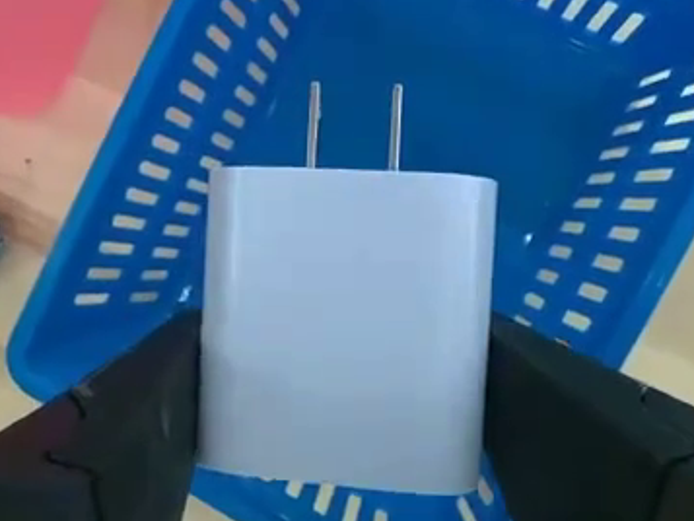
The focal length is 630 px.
Compute the norm of the vector from pixel (689, 451) to the white plug-in charger @ (348, 327).
approximately 0.042m
Where in the image do you see the small blue basket, and how far from the camera (in m)?
(603, 84), 0.175m
How far off is pixel (168, 247) from whoever took this picture?
approximately 0.169m
how far between pixel (14, 98) and pixel (0, 210)
approximately 0.036m
